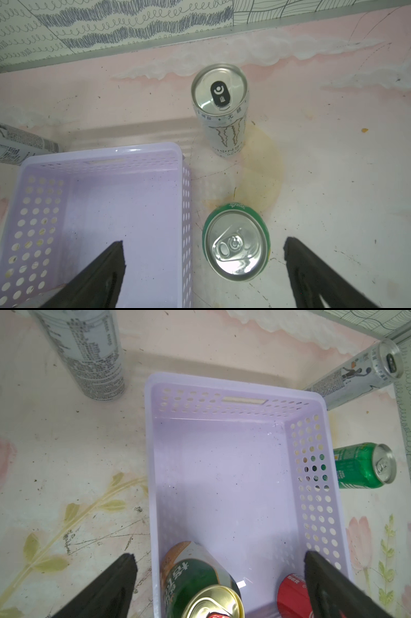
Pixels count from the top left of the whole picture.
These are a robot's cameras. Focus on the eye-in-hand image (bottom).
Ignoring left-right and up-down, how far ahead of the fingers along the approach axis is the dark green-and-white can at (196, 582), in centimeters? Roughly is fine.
approximately 3 cm
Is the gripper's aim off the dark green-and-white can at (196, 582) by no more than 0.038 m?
no
